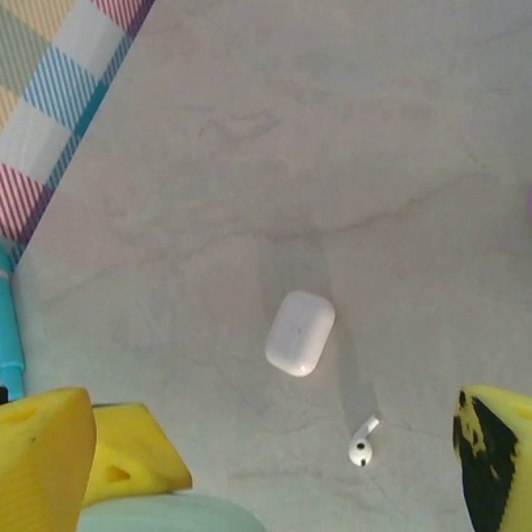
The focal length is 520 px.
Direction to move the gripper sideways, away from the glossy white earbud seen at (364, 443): left.
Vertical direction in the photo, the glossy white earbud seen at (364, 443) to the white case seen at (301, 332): up.
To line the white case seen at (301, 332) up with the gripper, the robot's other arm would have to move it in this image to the left.
